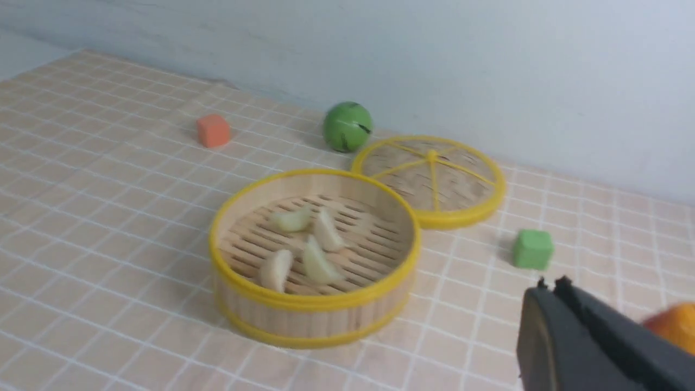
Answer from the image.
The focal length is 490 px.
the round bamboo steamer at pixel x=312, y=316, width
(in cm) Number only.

20.3

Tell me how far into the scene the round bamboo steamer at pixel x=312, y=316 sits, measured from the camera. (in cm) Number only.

44.8

